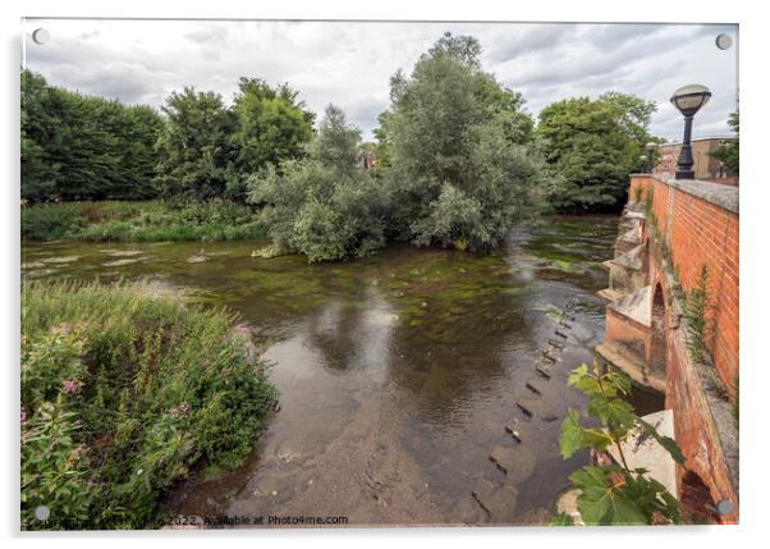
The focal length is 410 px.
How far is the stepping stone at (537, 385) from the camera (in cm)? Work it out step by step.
Endpoints: (525, 384), (548, 384)
Actual span ≈ 35.2 cm
Apparent span = 548 - 525 = 23 px
Depth = focal length × actual span / apparent span = 410 × 35.2 / 23 = 627.5 cm
